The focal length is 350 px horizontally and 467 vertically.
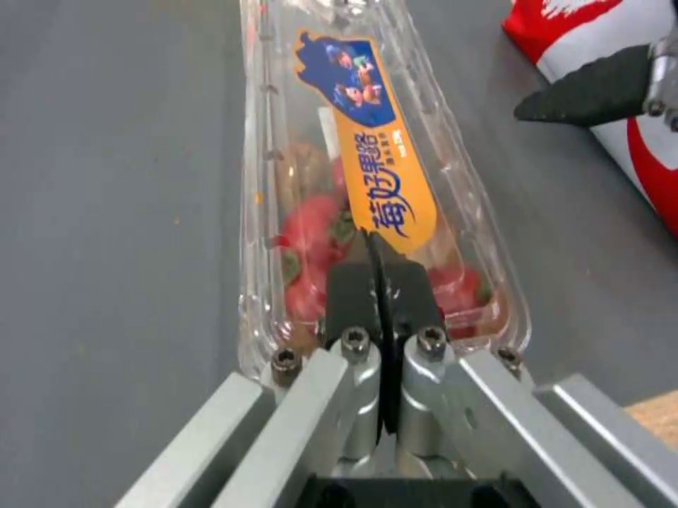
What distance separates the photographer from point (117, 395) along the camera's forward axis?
0.112 meters

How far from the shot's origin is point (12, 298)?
4.62 inches

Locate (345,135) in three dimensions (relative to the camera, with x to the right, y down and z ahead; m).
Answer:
(0.003, -0.041, 0.159)

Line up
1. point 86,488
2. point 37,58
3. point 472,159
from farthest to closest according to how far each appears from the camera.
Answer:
1. point 472,159
2. point 37,58
3. point 86,488

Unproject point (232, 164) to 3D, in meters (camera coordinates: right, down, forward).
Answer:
(-0.054, -0.035, 0.174)

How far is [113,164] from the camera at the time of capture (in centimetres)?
15.5

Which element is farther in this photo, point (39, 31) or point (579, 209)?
point (579, 209)

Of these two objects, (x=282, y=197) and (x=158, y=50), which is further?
(x=158, y=50)

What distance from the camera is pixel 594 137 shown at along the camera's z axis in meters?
0.292

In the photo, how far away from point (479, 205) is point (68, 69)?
0.236m

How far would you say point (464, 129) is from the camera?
247 millimetres

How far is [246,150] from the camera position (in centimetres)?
18.1

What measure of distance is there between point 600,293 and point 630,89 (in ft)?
0.298

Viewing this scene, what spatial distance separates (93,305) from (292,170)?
3.36 inches

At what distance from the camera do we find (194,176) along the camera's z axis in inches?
6.44

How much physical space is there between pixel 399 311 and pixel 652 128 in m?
0.247

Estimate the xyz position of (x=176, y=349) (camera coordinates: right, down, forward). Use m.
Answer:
(-0.059, 0.026, 0.124)

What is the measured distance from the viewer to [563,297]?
189mm

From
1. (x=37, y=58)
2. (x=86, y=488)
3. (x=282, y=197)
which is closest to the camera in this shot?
(x=86, y=488)

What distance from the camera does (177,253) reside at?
0.142 metres

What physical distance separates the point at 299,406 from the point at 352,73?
14.8cm

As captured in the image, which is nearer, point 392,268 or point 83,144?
point 392,268

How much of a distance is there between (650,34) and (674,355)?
0.155 m
